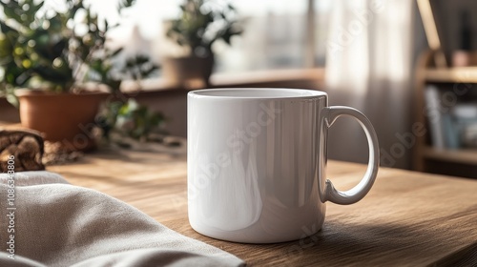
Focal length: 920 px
Give me a length estimate for the mug handle. -> 59 mm
Give me a length estimate for the mug rim. -> 87 mm
Width of the white ceramic mug greater than 300 mm? -> no
Grasp planning: width of the mug handle? -> 35 mm
